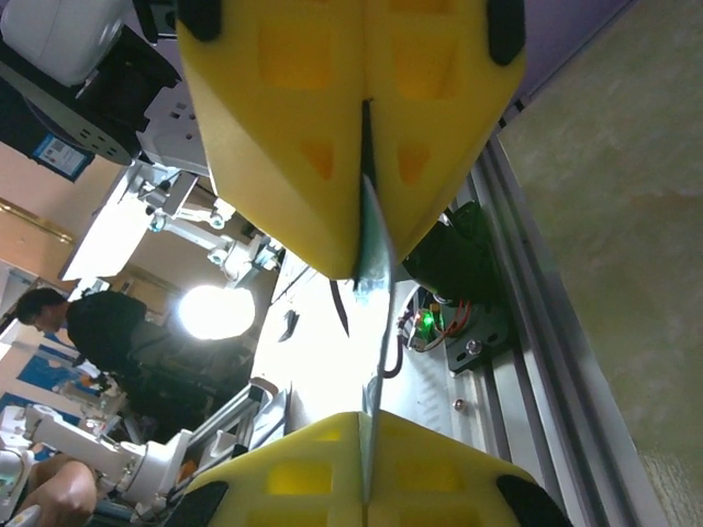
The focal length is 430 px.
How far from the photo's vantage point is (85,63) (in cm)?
29.0

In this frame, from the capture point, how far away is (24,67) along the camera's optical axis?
0.29 meters

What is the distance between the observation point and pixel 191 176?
888 mm

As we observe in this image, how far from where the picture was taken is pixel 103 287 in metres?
3.33

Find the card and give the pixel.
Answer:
(375,331)

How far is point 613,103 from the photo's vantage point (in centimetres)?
39.4

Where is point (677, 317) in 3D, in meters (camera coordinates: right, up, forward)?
(0.193, -0.032, 0.253)

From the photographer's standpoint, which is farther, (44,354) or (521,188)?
(44,354)

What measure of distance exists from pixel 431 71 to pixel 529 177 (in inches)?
16.45

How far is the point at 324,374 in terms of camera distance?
0.60m

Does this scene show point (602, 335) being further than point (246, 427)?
No

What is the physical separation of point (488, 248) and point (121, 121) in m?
0.34

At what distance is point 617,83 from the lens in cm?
40.3

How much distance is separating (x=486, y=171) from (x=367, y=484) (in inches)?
20.24

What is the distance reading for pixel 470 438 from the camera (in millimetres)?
335

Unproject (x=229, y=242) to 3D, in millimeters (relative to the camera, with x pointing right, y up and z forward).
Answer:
(-394, 70, 1345)

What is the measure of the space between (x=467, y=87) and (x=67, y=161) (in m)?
0.89

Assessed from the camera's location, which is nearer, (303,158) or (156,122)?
(303,158)
